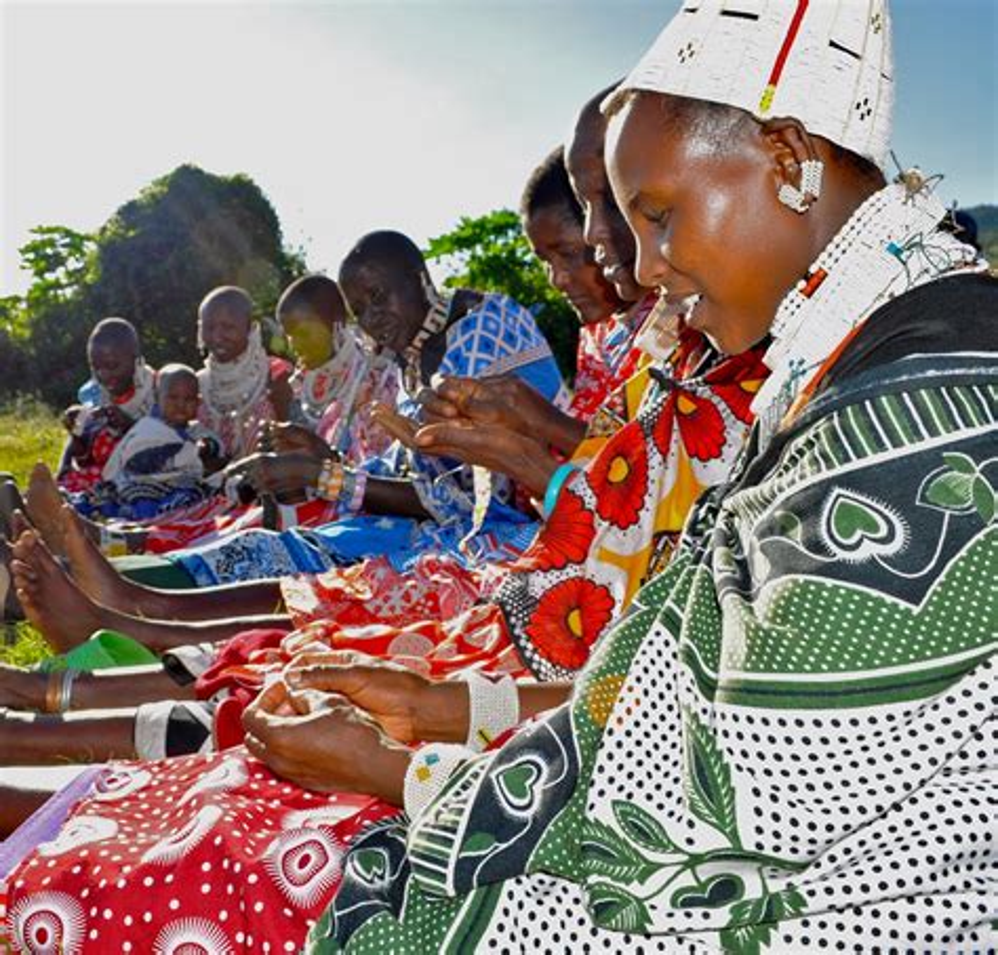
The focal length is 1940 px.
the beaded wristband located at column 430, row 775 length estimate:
0.08 m
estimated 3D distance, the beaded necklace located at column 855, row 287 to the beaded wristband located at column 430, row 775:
0.57 m
